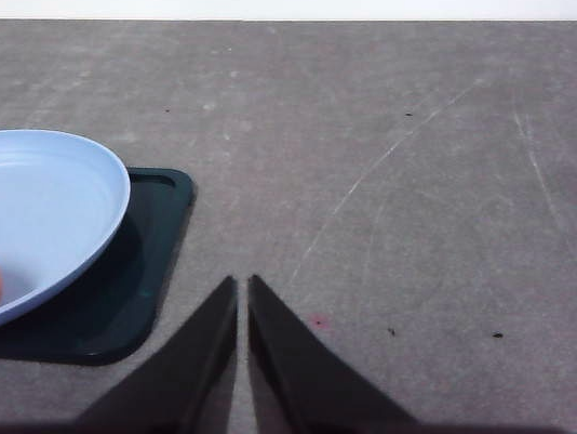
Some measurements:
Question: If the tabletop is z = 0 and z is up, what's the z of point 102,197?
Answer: 1.6 cm.

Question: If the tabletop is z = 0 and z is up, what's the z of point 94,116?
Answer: 0.0 cm.

